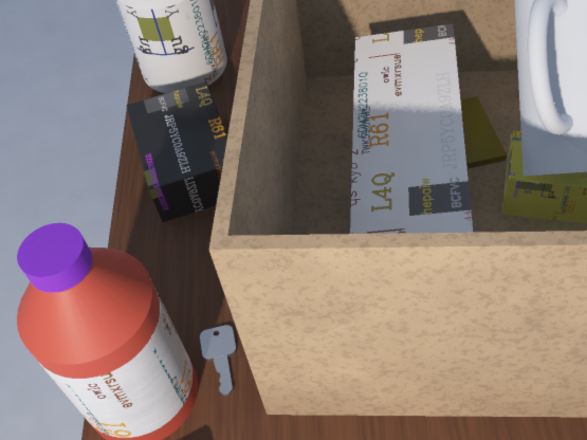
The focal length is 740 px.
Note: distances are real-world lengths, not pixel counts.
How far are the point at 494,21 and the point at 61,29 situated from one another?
143.3 cm

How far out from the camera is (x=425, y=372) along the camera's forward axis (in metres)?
0.387

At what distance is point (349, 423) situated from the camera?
1.422 ft

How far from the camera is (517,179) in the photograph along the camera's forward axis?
47.8 cm

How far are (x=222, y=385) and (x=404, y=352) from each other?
5.28 inches

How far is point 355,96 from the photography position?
0.490 meters

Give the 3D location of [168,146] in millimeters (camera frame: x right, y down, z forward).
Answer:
(-89, -52, 536)

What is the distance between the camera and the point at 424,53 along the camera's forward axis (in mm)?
500

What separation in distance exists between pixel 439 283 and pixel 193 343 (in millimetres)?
211

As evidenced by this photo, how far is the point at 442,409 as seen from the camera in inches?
16.63

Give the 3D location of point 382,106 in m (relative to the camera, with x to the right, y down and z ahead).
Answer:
(0.057, -0.073, 0.479)

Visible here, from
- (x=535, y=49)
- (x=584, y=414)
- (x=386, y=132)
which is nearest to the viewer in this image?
(x=535, y=49)

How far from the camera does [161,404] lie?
41.5cm

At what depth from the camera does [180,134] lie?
54.1 cm

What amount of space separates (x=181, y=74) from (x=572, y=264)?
38.6 centimetres

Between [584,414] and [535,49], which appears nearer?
[535,49]
